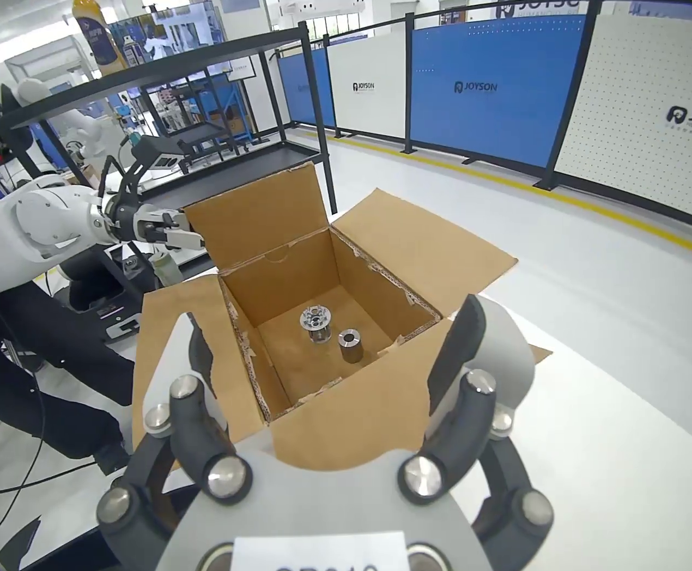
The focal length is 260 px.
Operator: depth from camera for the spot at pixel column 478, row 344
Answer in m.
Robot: 0.082 meters.
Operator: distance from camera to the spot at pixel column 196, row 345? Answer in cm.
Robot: 9.6 centimeters.
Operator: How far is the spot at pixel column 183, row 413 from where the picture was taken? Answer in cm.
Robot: 7.0 centimeters.
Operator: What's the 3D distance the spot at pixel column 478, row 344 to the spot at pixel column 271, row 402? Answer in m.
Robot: 0.292 meters.
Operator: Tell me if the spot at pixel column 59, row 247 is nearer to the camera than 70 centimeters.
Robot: Yep.
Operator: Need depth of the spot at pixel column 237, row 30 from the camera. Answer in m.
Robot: 2.987 meters.
